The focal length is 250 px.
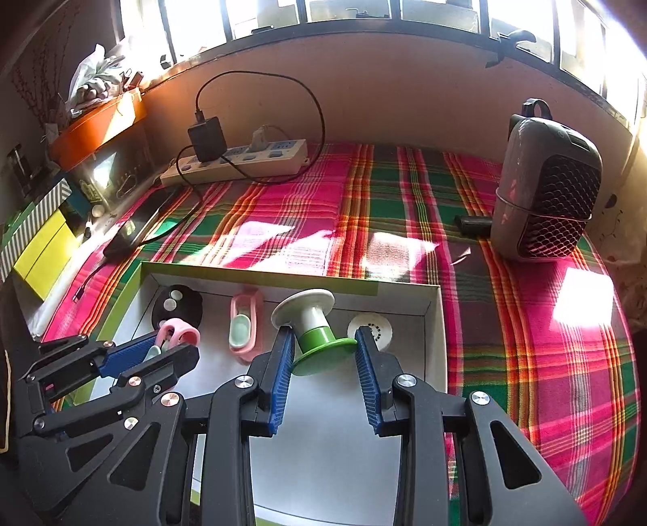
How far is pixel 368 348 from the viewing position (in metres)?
0.099

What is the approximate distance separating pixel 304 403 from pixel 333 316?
63 millimetres

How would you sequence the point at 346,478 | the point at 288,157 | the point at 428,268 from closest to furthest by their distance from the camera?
the point at 346,478, the point at 428,268, the point at 288,157

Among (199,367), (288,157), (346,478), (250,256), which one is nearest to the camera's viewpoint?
(346,478)

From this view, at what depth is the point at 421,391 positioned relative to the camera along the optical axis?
0.072 meters

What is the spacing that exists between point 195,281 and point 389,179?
0.248m

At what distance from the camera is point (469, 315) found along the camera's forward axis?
16.0 cm

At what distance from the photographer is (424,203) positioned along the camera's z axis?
25.2 centimetres

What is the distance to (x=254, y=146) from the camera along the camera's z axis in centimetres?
32.8

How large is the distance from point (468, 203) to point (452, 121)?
0.561ft

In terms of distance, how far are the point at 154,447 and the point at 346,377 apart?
11.6 centimetres

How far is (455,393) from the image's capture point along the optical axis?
0.127 m

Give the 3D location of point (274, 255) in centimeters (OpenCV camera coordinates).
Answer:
(-4.2, -1.4, 21.9)

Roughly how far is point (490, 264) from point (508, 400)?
12.2 centimetres

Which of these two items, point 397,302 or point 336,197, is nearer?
point 397,302

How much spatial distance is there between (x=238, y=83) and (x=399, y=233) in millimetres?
383

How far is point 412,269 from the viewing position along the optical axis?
7.60 inches

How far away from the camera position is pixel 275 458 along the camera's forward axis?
114 mm

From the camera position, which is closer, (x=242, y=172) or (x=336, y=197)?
(x=336, y=197)

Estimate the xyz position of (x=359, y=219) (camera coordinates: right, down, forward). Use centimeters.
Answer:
(3.7, -5.2, 24.1)

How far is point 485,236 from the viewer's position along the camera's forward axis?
21.0 centimetres

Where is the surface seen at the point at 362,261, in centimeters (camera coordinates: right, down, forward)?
(3.4, -0.8, 20.3)

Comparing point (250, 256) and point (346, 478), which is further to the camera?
point (250, 256)
